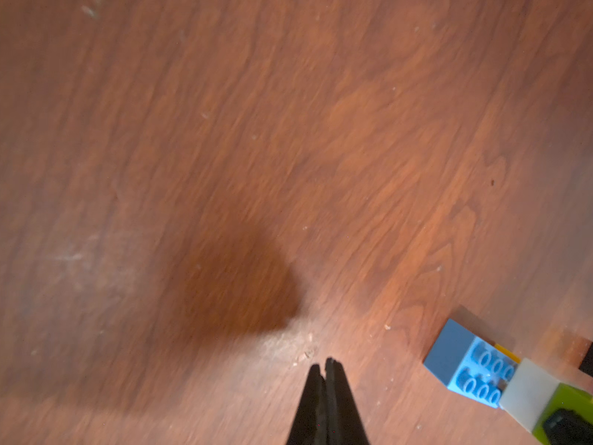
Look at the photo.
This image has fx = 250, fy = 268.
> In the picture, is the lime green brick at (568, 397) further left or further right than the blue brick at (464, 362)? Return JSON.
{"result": "right"}
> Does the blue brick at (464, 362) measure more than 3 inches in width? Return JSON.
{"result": false}
